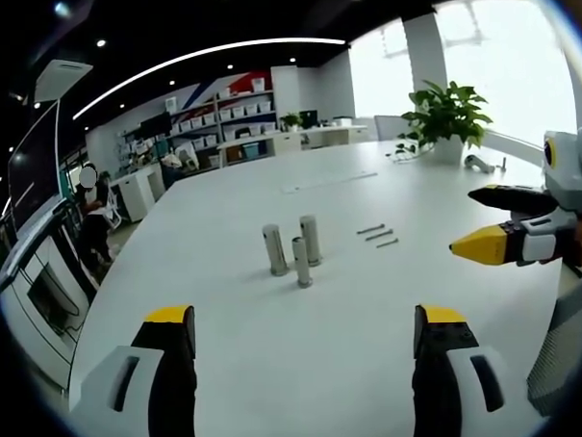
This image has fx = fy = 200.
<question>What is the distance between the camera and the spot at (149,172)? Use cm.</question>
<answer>284.1</answer>
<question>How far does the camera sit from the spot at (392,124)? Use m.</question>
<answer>1.452</answer>
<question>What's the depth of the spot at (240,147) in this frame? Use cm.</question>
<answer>447.5</answer>
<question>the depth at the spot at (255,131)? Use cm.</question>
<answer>464.3</answer>
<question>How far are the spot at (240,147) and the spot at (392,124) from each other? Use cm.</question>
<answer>375.6</answer>
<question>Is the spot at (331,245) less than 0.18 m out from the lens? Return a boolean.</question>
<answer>false</answer>
